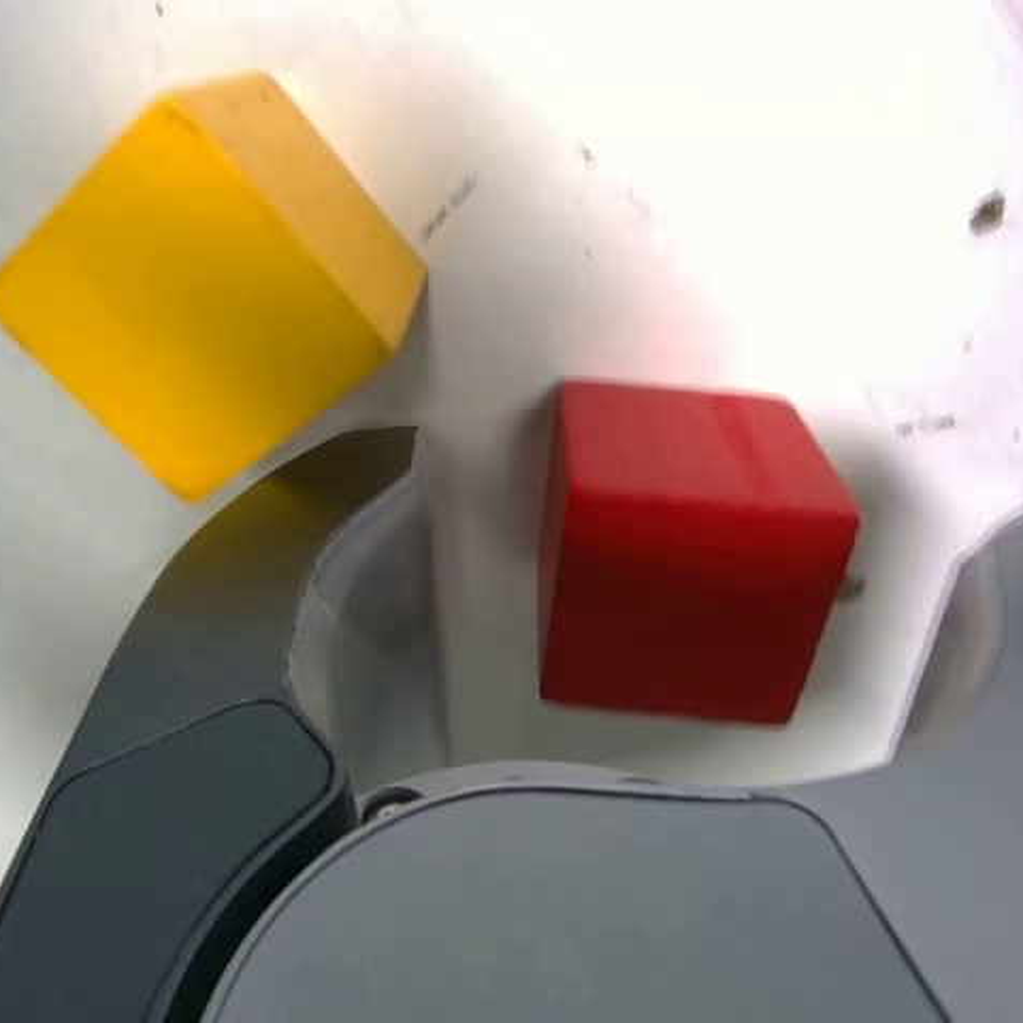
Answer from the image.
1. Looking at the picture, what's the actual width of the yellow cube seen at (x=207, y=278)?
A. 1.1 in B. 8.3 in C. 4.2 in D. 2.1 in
D. 2.1 in
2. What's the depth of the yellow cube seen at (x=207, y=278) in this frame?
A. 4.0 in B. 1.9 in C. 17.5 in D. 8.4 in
A. 4.0 in
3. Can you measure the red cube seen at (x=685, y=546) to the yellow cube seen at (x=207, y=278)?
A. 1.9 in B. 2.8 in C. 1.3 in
B. 2.8 in
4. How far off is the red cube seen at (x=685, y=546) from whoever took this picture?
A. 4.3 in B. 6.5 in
A. 4.3 in
